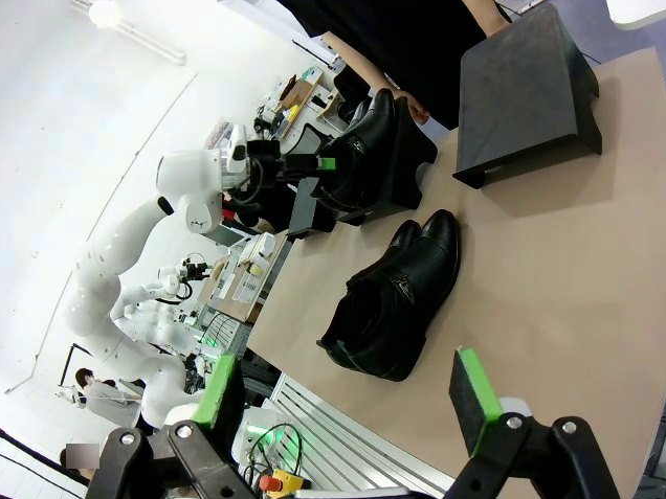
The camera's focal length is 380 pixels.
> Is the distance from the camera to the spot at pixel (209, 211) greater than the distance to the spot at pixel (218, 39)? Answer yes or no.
No
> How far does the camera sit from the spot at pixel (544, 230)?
16.3 inches
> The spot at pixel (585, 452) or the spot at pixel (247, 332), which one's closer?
The spot at pixel (585, 452)
